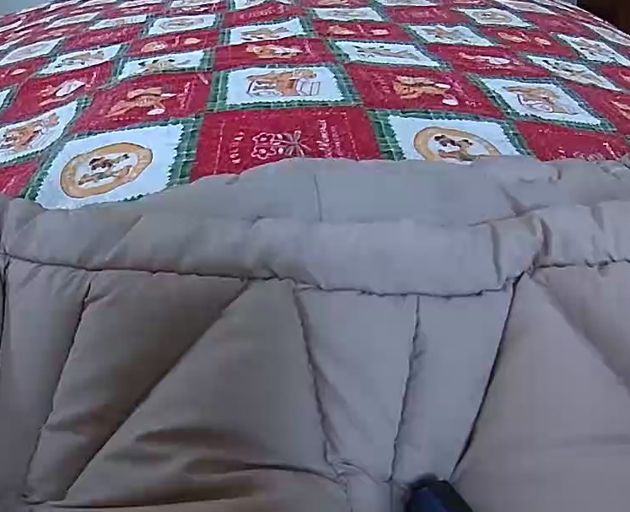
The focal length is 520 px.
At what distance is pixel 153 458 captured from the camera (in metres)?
0.084

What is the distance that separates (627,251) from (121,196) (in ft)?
0.707

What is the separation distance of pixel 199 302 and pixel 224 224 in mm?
19

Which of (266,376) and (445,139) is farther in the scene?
(445,139)

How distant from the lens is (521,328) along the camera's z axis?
0.347 ft

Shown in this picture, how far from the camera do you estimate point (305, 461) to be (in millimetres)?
92

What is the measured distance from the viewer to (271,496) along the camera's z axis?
0.085 metres

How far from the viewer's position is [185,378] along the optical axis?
9.3 cm

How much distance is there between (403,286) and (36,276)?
0.263 ft

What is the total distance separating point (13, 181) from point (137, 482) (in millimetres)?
255

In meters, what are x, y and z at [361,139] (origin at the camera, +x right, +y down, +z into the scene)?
(0.027, -0.063, 0.279)

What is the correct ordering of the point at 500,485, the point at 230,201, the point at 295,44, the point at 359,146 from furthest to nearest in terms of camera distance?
the point at 295,44 > the point at 359,146 > the point at 230,201 > the point at 500,485

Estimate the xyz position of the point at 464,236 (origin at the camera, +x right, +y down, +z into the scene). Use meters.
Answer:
(0.033, -0.005, 0.112)

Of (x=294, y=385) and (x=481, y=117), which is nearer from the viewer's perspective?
(x=294, y=385)

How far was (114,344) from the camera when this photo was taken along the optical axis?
0.317 ft

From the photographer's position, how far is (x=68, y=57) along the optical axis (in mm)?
489

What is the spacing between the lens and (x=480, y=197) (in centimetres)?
12.5
